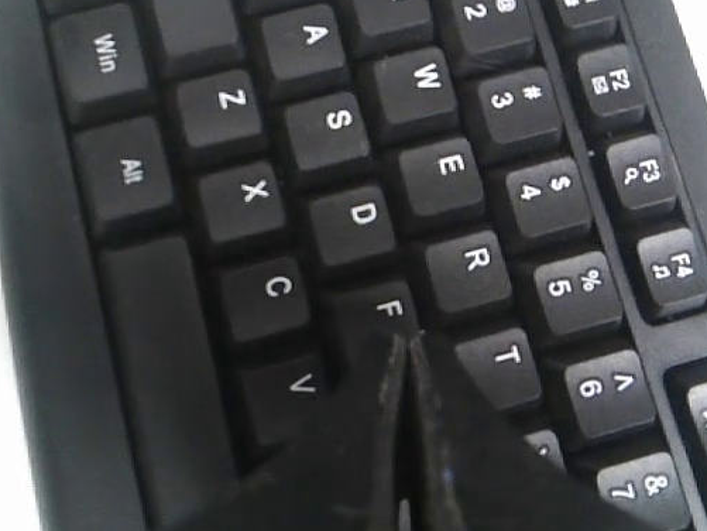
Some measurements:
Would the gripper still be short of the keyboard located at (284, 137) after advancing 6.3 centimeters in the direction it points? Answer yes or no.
no
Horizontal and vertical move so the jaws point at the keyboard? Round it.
left 2 centimeters; up 4 centimeters
